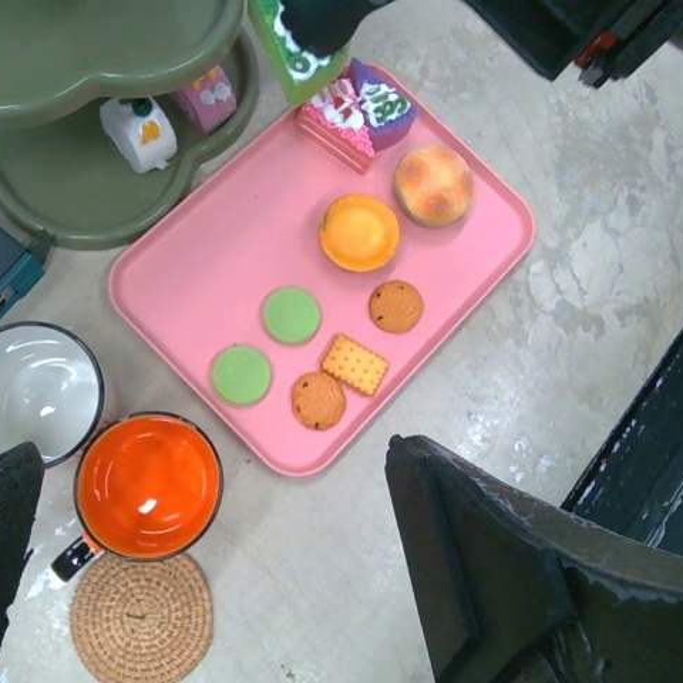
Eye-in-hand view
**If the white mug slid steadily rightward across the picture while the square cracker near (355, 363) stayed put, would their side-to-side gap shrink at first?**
yes

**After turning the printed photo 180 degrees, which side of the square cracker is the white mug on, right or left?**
right

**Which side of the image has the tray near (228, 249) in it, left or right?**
left

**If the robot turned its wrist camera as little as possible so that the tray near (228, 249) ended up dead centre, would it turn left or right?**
left

